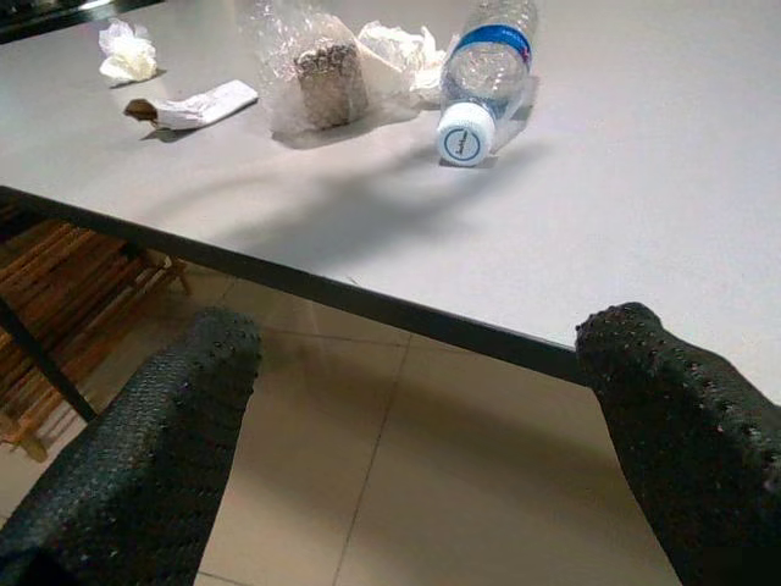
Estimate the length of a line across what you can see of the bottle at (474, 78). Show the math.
Physical size ~ 4.8 cm
Edges: (443, 72), (522, 88)
Size in the image = sqrt((522 - 443)**2 + (88 - 72)**2) = 81 px
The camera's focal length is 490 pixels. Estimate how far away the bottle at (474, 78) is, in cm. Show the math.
Depth = focal length * physical size / size in the image = 490 * 4.8 / 81 = 29.0 cm
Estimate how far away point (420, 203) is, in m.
0.271
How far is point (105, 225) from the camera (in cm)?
32.3
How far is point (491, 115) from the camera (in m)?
0.283
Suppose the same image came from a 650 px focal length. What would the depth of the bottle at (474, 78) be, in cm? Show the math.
Depth = focal length * physical size / size in the image = 650 * 4.8 / 81 = 38.5 cm
